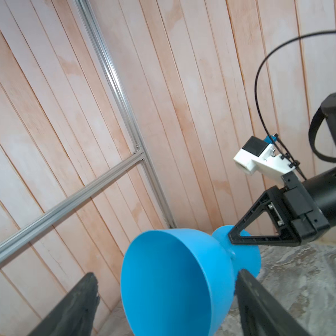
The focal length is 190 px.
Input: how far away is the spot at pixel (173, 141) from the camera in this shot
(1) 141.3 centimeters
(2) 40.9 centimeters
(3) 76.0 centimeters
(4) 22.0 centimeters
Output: (3) 76.0 centimeters
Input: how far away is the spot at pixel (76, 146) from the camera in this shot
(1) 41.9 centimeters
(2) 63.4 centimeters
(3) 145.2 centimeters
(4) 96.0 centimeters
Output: (2) 63.4 centimeters
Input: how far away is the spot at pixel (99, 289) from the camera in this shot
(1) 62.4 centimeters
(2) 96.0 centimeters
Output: (1) 62.4 centimeters
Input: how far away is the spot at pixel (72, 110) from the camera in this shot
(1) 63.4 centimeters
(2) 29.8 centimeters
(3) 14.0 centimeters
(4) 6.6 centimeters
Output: (1) 63.4 centimeters
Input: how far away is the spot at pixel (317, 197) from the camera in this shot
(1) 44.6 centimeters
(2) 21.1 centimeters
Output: (2) 21.1 centimeters
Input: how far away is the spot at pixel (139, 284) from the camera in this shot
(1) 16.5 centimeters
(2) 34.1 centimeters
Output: (1) 16.5 centimeters
